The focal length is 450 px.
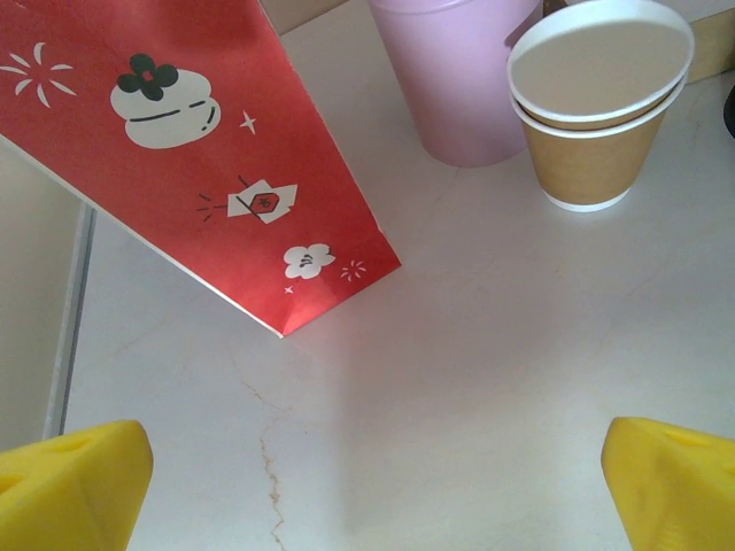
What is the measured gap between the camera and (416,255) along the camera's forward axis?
342 mm

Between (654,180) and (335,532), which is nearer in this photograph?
(335,532)

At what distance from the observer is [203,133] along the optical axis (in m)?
0.20

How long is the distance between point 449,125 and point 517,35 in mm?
75

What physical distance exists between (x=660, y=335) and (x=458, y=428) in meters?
0.13

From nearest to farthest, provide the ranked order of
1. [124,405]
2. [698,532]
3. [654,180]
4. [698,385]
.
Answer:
[698,532] < [698,385] < [654,180] < [124,405]

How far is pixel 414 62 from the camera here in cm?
29.2

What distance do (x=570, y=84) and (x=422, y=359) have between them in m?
0.18

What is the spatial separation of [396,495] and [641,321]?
179 mm

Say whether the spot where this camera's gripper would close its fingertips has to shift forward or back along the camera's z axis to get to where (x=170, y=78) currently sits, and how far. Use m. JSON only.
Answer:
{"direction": "forward", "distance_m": 0.081}

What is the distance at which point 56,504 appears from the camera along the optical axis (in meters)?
0.07

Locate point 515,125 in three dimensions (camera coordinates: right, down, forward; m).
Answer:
(0.107, -0.109, 0.328)

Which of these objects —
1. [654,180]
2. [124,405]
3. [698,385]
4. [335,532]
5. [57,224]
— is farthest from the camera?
[57,224]

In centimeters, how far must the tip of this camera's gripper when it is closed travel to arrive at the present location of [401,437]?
20.5

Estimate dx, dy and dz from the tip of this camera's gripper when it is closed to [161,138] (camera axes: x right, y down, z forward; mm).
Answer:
(-90, -93, 97)

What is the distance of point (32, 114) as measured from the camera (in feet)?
0.54

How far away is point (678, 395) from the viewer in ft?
0.80

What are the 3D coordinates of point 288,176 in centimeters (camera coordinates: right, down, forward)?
(-4.1, -5.1, 23.4)

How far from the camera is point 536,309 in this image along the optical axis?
29.2 centimetres

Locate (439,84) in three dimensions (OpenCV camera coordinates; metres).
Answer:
(0.047, -0.126, 0.297)

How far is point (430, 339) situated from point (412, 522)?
0.11m

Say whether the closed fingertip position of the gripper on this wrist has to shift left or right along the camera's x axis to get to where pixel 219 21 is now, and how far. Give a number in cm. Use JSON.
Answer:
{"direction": "left", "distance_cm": 5.6}

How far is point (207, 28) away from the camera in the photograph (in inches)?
6.51

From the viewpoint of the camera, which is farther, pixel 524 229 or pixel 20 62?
pixel 524 229

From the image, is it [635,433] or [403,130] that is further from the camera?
[403,130]

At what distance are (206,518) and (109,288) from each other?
25.7cm

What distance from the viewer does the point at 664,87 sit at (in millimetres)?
213
